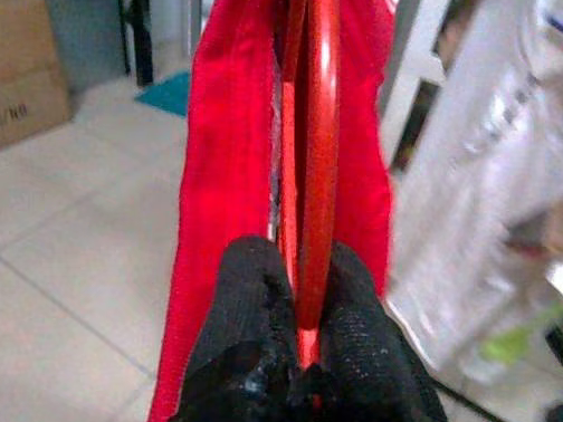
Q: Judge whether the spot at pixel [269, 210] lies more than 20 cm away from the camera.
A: Nope
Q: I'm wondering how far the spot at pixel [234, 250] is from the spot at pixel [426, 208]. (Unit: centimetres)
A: 62.1 cm
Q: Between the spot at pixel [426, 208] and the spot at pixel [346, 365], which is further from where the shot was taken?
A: The spot at pixel [426, 208]
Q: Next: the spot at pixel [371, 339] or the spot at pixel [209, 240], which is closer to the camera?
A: The spot at pixel [371, 339]
